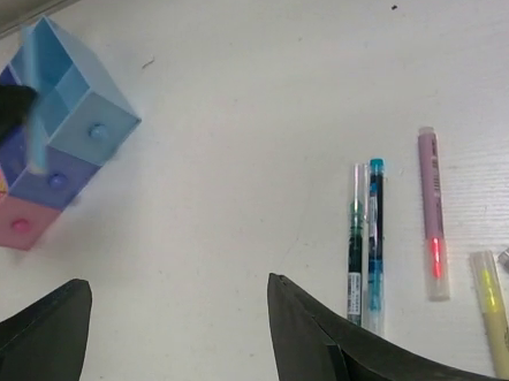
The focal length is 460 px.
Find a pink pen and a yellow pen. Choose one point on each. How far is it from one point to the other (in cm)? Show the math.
Pink pen: at (437, 271), depth ≈ 29.6 cm
Yellow pen: at (483, 259), depth ≈ 28.1 cm
Offset across the image ≈ 2.3 cm
Depth offset = 29.6 − 28.1 = 1.5 cm
Distance = √(offset across the image² + depth offset²) = √(2.3² + 1.5²) = 2.7 cm
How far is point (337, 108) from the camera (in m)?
0.369
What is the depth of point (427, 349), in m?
0.296
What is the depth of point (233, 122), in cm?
42.7
